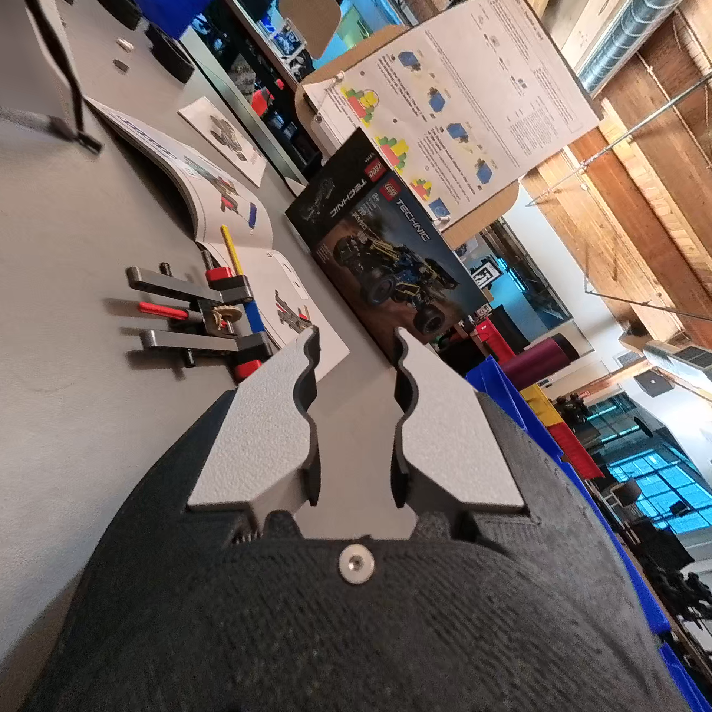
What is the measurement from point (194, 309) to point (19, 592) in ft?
0.418

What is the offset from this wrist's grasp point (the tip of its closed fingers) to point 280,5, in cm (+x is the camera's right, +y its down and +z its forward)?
(-39.7, -183.2, 141.9)

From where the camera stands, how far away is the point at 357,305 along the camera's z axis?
1.307 ft

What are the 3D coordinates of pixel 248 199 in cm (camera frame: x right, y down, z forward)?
(-10.1, -14.7, 28.0)

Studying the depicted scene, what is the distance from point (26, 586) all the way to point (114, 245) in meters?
0.154

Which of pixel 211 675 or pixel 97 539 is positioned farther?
pixel 97 539

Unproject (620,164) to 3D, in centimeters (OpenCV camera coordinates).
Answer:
(373.6, -270.1, 421.2)

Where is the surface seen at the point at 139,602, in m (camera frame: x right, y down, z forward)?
(-0.035, 0.040, 0.048)

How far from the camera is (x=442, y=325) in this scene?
372mm

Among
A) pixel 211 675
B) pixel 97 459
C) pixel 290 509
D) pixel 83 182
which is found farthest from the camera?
pixel 83 182

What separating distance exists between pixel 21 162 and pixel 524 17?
75.2 centimetres

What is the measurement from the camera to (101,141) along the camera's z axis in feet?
0.659

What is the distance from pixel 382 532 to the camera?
198mm

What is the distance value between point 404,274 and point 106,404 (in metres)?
0.322

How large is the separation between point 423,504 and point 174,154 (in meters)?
0.295

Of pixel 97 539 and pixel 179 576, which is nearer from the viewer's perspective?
pixel 179 576

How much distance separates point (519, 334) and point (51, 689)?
3006mm

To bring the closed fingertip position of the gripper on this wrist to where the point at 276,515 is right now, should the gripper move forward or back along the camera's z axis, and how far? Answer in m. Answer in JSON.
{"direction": "back", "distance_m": 0.093}

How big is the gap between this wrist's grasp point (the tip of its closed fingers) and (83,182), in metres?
0.177

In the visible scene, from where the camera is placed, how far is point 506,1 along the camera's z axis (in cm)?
50.2

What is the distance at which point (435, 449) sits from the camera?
0.243ft

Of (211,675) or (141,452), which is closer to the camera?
(211,675)

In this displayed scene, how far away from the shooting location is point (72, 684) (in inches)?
1.60

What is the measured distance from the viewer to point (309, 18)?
1547mm

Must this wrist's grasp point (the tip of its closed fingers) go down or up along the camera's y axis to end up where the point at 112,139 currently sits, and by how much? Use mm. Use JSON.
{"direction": "up", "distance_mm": 140}

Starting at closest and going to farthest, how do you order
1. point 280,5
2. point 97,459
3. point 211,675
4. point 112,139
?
point 211,675
point 97,459
point 112,139
point 280,5

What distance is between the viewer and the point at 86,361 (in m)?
0.119
